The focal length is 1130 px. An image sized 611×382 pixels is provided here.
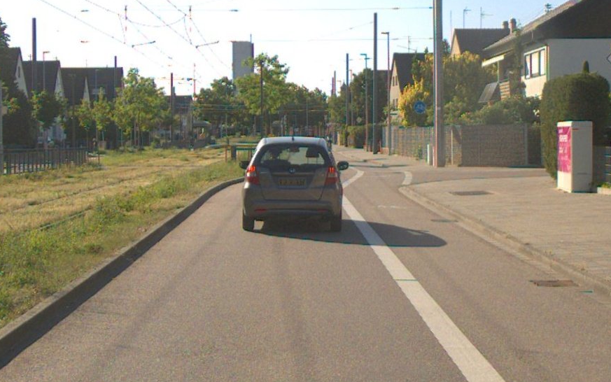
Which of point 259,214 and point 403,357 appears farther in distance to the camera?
point 259,214

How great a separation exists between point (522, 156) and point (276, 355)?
144ft

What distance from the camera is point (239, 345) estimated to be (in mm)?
8790

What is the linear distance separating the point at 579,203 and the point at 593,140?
14.3 ft

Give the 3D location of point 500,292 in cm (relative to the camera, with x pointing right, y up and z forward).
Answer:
(204, -102, 1191)

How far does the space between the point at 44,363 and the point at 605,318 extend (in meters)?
5.06

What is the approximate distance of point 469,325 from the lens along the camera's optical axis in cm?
983

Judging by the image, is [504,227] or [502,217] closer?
[504,227]

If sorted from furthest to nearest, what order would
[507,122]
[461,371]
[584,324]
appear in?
[507,122]
[584,324]
[461,371]

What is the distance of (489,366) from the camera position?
8.09 meters

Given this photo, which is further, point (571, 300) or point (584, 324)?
point (571, 300)

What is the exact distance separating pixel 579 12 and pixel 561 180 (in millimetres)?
27124

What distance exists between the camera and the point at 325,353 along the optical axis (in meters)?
8.56

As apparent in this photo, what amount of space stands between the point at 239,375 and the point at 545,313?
3.91 m

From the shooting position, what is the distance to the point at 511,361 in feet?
27.2

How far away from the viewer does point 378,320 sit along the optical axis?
1007 centimetres

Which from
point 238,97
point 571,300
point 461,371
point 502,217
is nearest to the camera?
point 461,371

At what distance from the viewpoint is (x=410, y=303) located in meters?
11.2

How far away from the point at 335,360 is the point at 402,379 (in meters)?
0.79

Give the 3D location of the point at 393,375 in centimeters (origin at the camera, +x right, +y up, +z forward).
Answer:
(61, -120, 780)

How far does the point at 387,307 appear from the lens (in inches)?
425

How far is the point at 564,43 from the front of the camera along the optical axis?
5474 cm

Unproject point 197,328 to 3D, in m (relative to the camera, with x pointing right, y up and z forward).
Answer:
(-0.89, -1.09, 9.42)
